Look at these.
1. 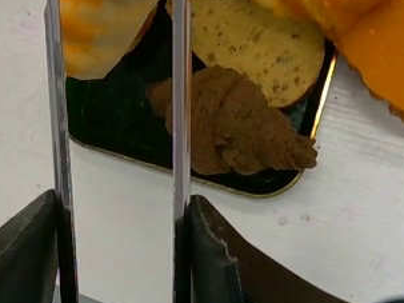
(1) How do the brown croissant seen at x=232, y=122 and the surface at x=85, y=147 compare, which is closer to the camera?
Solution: The brown croissant seen at x=232, y=122.
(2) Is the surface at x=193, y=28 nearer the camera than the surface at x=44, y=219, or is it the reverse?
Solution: The surface at x=44, y=219.
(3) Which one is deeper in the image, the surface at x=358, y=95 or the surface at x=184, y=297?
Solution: The surface at x=358, y=95.
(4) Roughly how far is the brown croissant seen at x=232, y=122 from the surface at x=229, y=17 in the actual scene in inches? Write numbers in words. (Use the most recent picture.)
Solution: Three inches.
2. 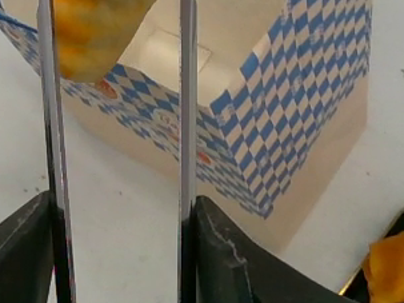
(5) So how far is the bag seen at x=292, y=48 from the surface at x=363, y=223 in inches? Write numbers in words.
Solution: Ten inches.
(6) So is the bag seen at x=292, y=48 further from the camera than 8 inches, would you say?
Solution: Yes.
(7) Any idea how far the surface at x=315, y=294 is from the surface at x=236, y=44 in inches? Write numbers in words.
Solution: Eight inches.
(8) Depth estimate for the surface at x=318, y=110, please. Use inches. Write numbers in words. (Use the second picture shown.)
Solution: Fifteen inches.
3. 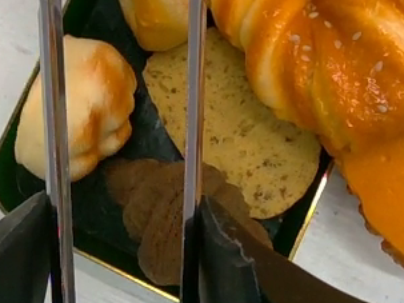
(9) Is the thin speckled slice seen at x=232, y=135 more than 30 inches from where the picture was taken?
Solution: No.
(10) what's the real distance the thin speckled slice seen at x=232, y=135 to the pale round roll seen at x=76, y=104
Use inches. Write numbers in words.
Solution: Four inches.
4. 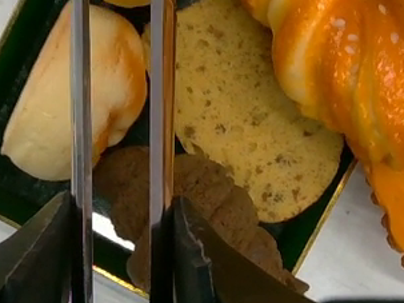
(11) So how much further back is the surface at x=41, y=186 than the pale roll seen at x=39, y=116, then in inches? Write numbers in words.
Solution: Three inches.
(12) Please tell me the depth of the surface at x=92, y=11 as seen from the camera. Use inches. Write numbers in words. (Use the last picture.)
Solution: Eight inches.
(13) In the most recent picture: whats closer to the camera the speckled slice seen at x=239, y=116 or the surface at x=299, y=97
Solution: The surface at x=299, y=97.
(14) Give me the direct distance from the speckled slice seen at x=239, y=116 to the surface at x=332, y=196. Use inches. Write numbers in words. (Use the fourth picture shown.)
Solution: Two inches.
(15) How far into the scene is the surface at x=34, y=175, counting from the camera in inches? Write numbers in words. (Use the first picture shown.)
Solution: Sixteen inches.
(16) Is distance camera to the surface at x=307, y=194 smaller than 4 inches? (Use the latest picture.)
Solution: No.
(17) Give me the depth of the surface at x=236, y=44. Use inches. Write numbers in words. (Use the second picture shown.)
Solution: Ten inches.
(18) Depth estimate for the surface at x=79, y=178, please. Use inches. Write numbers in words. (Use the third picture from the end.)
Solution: Twenty-three inches.
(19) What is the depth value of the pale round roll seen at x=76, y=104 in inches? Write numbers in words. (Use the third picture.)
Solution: Ten inches.
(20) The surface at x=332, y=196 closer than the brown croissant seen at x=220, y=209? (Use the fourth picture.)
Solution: No.
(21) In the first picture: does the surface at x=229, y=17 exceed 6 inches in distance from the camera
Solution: Yes.
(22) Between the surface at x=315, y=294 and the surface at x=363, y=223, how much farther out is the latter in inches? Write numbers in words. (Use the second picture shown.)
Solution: Sixteen inches.
